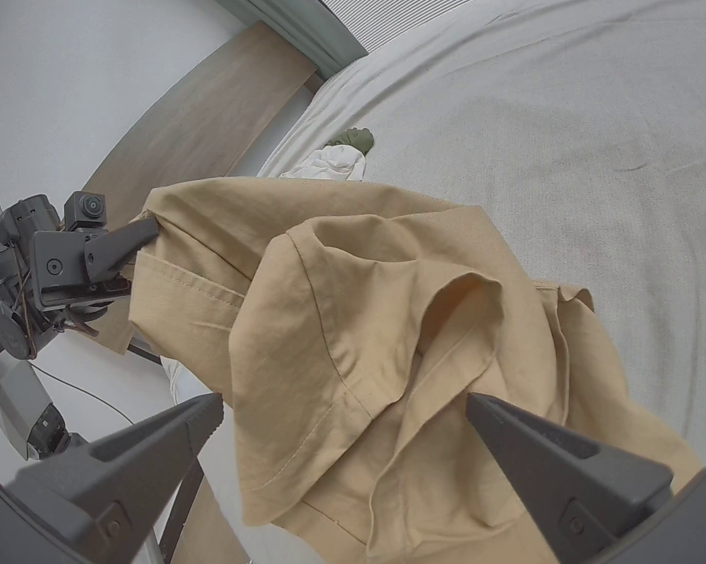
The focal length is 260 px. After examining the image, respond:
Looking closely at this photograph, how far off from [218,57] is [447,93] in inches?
40.72

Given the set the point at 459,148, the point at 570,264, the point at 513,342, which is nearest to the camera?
the point at 513,342

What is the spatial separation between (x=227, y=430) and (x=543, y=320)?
0.38m

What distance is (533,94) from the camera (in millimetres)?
232

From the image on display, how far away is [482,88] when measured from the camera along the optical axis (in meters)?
0.30

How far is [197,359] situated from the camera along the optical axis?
117 millimetres

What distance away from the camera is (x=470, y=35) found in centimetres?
39.2

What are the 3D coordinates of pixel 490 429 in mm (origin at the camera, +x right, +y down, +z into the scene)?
(46, 50, 78)

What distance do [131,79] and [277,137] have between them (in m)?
0.66

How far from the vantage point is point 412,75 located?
468 mm

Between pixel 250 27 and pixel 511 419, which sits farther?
pixel 250 27

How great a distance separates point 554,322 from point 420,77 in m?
0.54

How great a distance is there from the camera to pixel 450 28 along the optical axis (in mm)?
507

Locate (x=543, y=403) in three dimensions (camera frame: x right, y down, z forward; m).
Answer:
(0.087, 0.057, 0.101)

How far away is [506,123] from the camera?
0.803 ft

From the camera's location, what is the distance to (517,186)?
0.681 ft

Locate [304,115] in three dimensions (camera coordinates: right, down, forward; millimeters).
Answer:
(-197, -691, 968)

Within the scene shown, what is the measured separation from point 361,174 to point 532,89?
0.886 feet

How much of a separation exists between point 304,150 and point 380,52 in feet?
1.90

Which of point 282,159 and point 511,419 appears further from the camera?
point 282,159

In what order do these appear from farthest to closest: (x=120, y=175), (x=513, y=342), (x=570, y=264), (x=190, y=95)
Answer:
(x=190, y=95)
(x=120, y=175)
(x=570, y=264)
(x=513, y=342)

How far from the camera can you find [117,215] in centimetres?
64.8

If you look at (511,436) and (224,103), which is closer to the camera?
(511,436)
